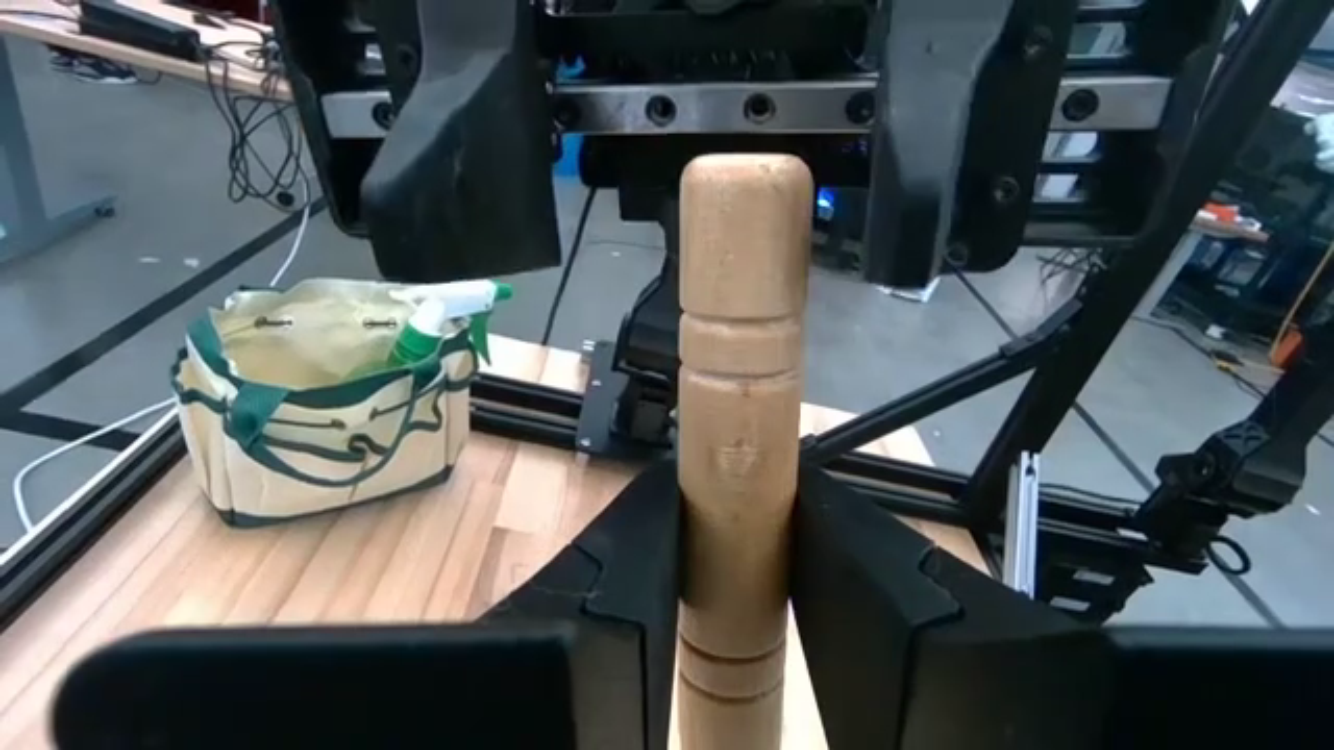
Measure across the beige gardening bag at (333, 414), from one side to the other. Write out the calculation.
Actual size ≈ 17.5 cm
Opposite edges: (307, 283), (351, 503)
Apparent size = √((351 − 307)² + (503 − 283)²) = 224 px
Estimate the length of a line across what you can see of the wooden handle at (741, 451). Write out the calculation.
Actual size ≈ 1.6 cm
Opposite edges: (677, 449), (796, 454)
Apparent size = √((796 − 677)² + (454 − 449)²) = 119 px
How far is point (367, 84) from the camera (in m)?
0.155
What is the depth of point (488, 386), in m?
0.674
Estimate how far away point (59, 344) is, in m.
1.832
